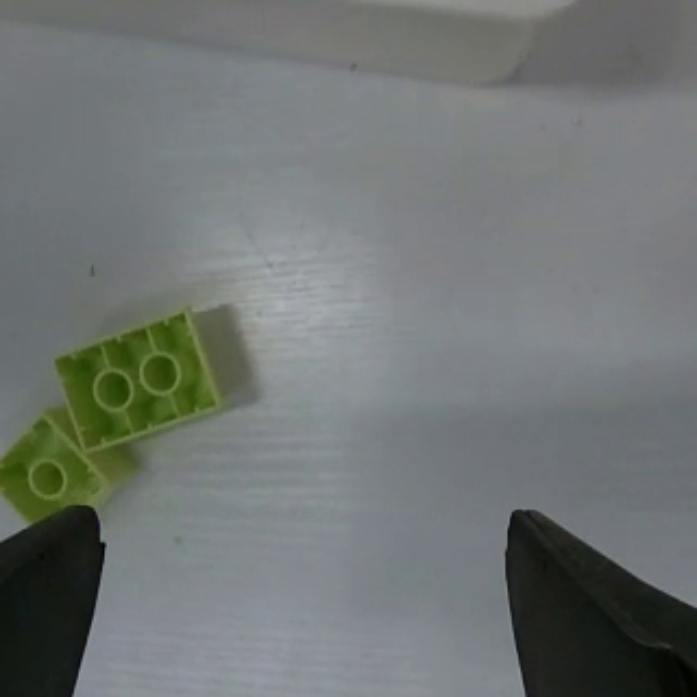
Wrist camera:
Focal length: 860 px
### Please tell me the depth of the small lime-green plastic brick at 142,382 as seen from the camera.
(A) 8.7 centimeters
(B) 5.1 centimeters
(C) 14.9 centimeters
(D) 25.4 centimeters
(D)

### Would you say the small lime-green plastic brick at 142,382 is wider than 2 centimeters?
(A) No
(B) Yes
(B)

